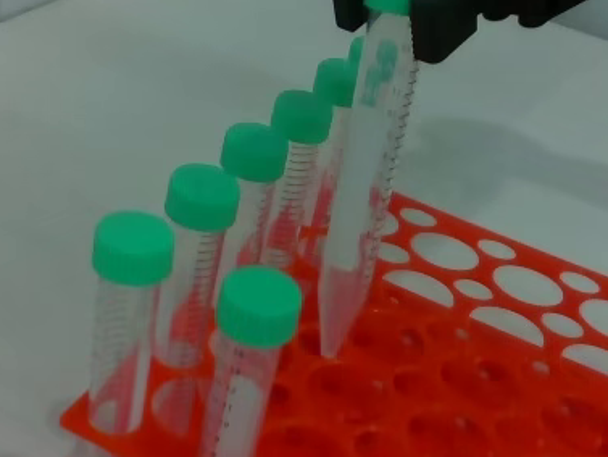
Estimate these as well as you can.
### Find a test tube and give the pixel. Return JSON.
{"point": [365, 165]}

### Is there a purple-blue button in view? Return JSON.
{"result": false}

